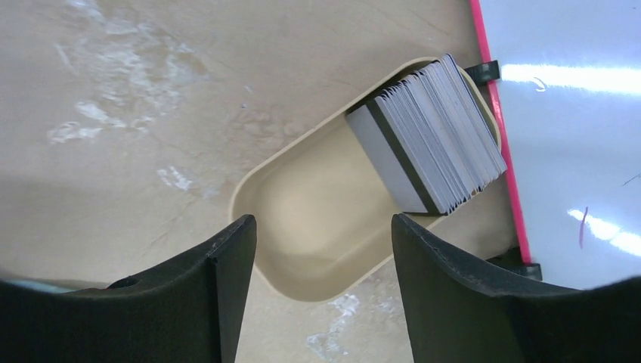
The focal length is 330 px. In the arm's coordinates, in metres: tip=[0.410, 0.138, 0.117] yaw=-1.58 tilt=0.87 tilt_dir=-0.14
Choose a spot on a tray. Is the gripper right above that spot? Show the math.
Tray: at (302, 197)
Spot straight below the gripper: (304, 202)
Error right in the image ≈ -0.002 m
Error up in the image ≈ 0.004 m
Image right, in the arm's axes = (cos(yaw), sin(yaw)) = (cos(-1.58), sin(-1.58)) = (-0.009, -1.000)
Image up, in the arm's axes = (-sin(yaw), cos(yaw)) = (1.000, -0.009)
Move = error right × image right + error up × image up = -0.002 × (-0.009, -1.000) + 0.004 × (1.000, -0.009) = (0.004, 0.002) m
Goal = tip + move = (0.410, 0.138) + (0.004, 0.002) = (0.414, 0.140) m
Length of the move = √(0.004² + 0.002²) = 0.004 m
Lined up (within 0.02 m)? 0.004 < 0.02, so yes
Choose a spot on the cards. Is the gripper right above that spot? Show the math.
Cards: at (435, 132)
Spot straight below the gripper: (304, 202)
Error right in the image ≈ 0.077 m
Error up in the image ≈ 0.047 m
Image right, in the arm's axes = (cos(yaw), sin(yaw)) = (cos(-1.58), sin(-1.58)) = (-0.009, -1.000)
Image up, in the arm's axes = (-sin(yaw), cos(yaw)) = (1.000, -0.009)
Move = error right × image right + error up × image up = 0.077 × (-0.009, -1.000) + 0.047 × (1.000, -0.009) = (0.046, -0.077) m
Goal = tip + move = (0.410, 0.138) + (0.046, -0.077) = (0.456, 0.061) m
Length of the move = √(0.046² + (-0.077)²) = 0.090 m
Lined up (within 0.02 m)? 0.090 ≥ 0.02, so no
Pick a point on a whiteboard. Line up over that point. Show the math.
Whiteboard: at (574, 113)
Spot straight below the gripper: (304, 202)
Error right in the image ≈ 0.180 m
Error up in the image ≈ 0.062 m
Image right, in the arm's axes = (cos(yaw), sin(yaw)) = (cos(-1.58), sin(-1.58)) = (-0.009, -1.000)
Image up, in the arm's axes = (-sin(yaw), cos(yaw)) = (1.000, -0.009)
Move = error right × image right + error up × image up = 0.180 × (-0.009, -1.000) + 0.062 × (1.000, -0.009) = (0.060, -0.181) m
Goal = tip + move = (0.410, 0.138) + (0.060, -0.181) = (0.470, -0.043) m
Length of the move = √(0.060² + (-0.181)²) = 0.191 m
Already lined up (within 0.02 m)? 0.191 ≥ 0.02, so no
